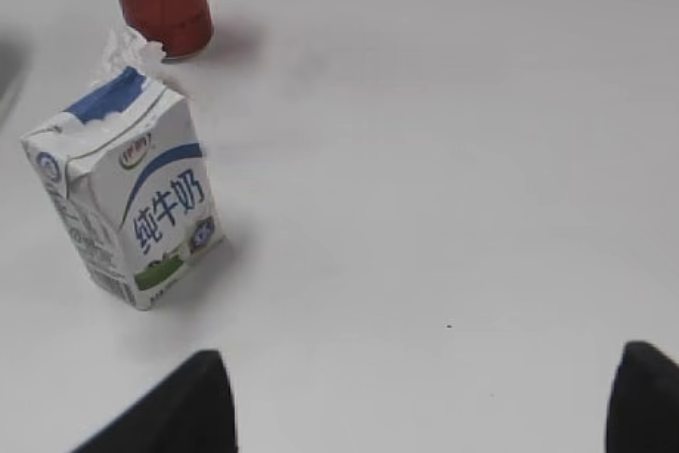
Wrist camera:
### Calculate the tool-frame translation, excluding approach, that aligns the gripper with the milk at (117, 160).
138 millimeters to the left, then 25 millimeters down

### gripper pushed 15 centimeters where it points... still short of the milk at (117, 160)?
Yes

